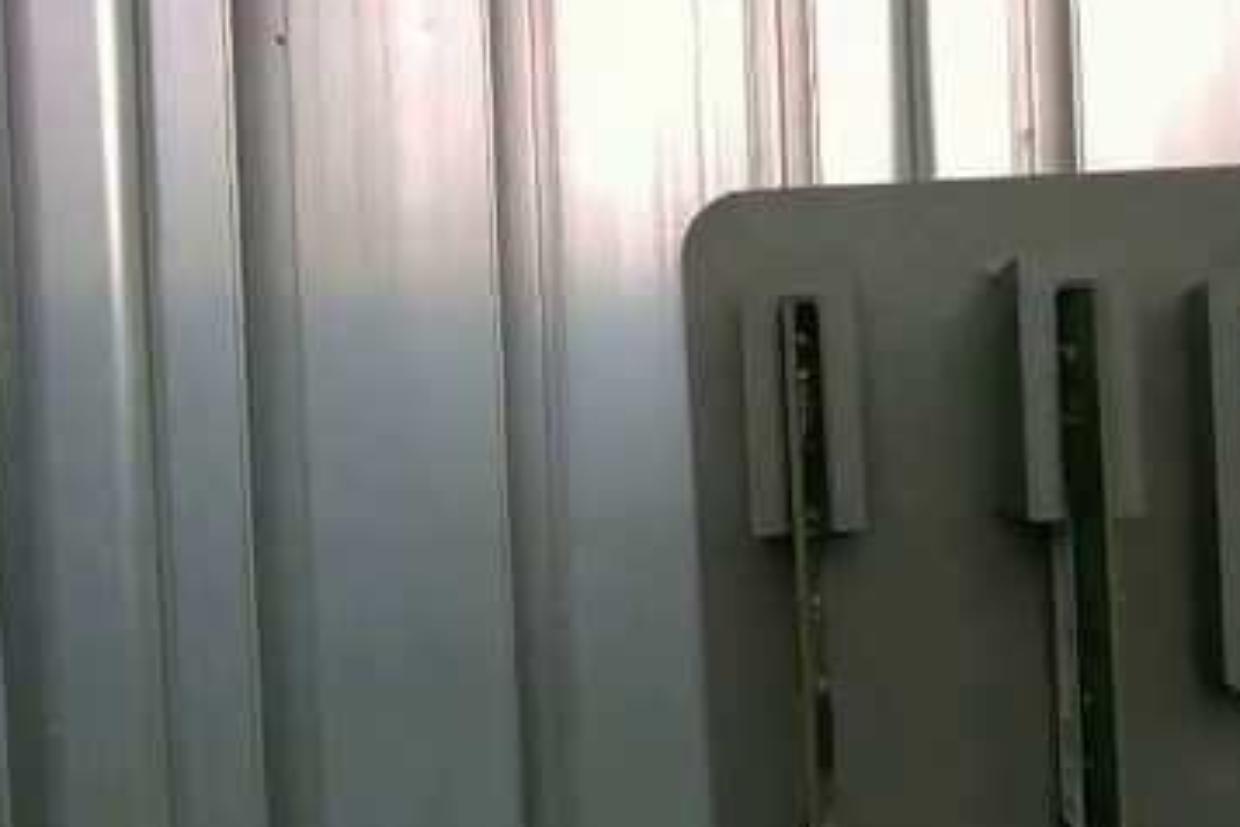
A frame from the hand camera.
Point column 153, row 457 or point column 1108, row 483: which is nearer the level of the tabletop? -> Point column 153, row 457
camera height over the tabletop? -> 20.8 centimeters
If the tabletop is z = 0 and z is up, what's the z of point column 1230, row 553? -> 1.8 centimeters
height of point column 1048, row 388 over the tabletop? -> 2.9 centimeters
